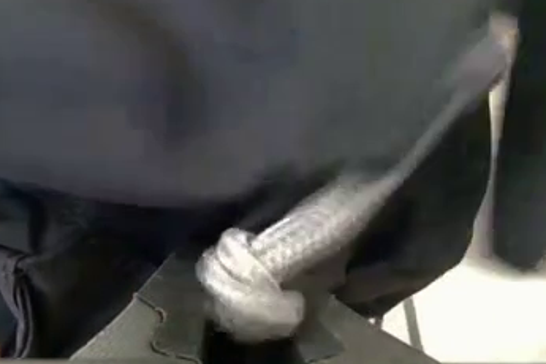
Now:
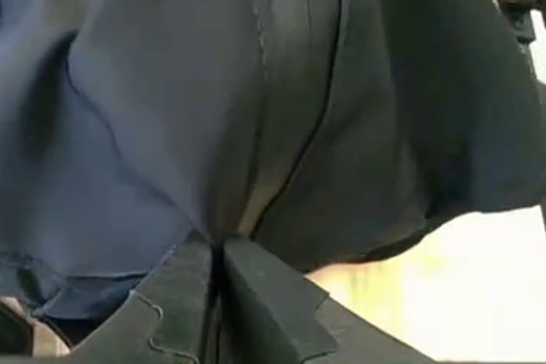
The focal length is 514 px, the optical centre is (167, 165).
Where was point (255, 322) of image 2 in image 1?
on the gripper
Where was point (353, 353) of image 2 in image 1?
on the gripper
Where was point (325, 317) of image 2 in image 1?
on the gripper
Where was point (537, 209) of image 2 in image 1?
out of view
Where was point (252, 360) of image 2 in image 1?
on the gripper
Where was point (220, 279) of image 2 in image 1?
on the gripper
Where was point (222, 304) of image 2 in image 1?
on the gripper
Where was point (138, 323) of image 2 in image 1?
on the gripper
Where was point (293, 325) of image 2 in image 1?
on the gripper
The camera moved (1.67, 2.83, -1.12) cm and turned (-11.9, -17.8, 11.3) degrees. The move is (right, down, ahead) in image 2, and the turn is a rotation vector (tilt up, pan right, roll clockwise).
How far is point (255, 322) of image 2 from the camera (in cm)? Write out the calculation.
Match in image 1: it moves with the camera, so can't triangulate
Depth: about 7.4 cm
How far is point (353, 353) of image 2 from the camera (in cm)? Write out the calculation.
Match in image 1: it moves with the camera, so can't triangulate
Depth: about 5.9 cm
